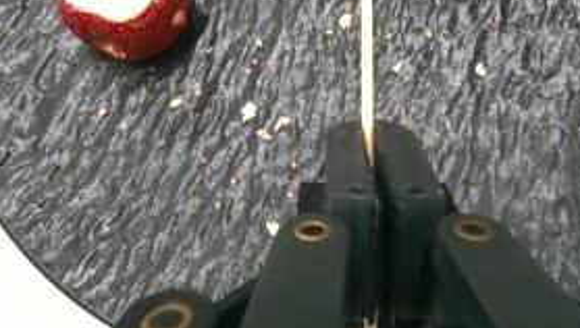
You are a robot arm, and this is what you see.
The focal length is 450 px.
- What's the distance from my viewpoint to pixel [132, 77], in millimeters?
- 125 millimetres
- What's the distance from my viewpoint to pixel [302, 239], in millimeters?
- 70 millimetres
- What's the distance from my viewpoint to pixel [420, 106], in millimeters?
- 114 millimetres
